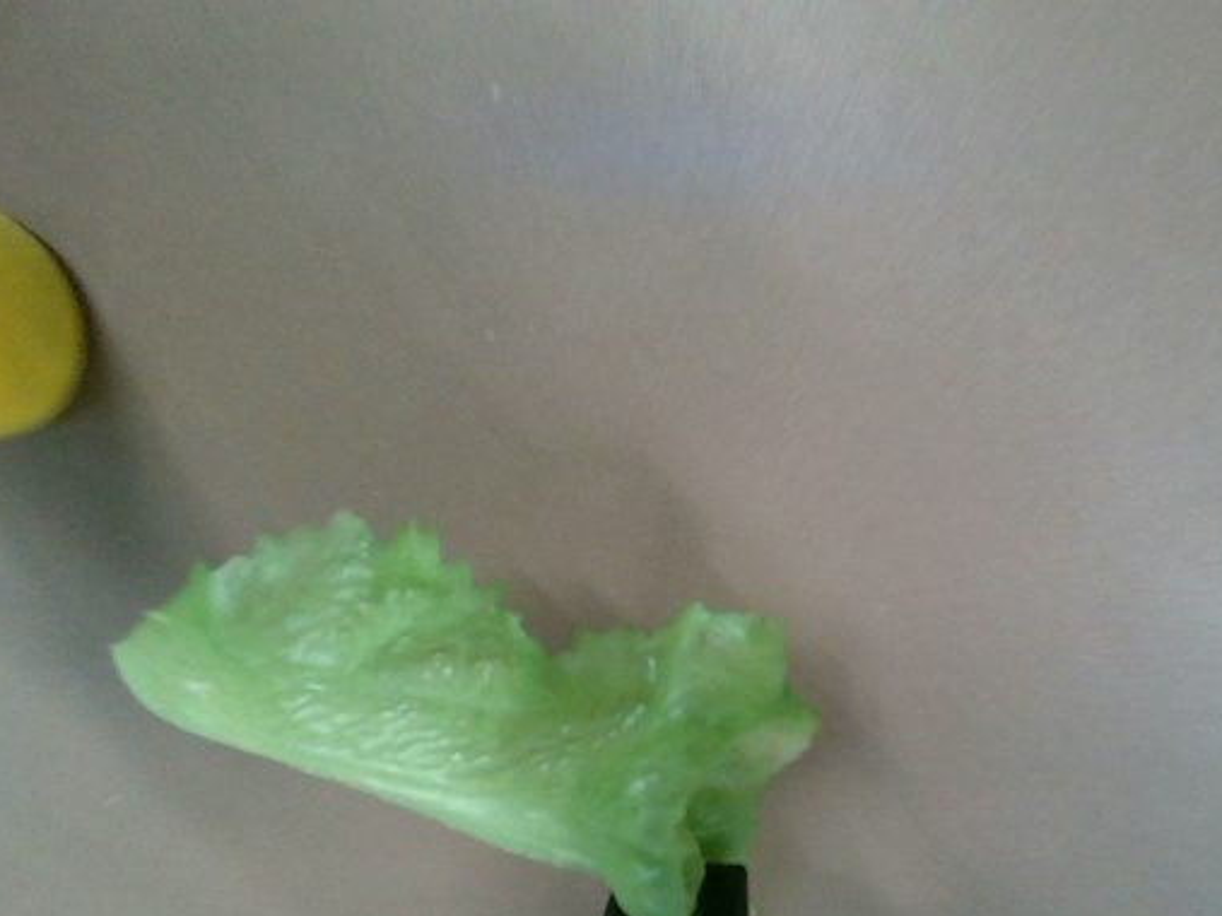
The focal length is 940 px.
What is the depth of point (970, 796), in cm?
17.8
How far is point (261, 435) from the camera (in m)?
0.18
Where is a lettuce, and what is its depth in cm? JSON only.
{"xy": [341, 652], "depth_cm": 12.0}
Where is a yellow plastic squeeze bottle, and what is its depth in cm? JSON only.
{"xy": [30, 324], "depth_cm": 17.3}
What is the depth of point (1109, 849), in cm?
17.7
